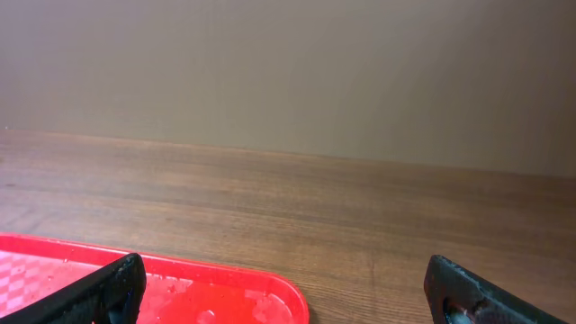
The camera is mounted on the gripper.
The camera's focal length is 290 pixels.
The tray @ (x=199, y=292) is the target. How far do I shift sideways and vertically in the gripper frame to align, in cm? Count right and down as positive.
-9, 18
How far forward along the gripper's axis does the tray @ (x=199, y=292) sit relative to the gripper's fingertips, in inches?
6
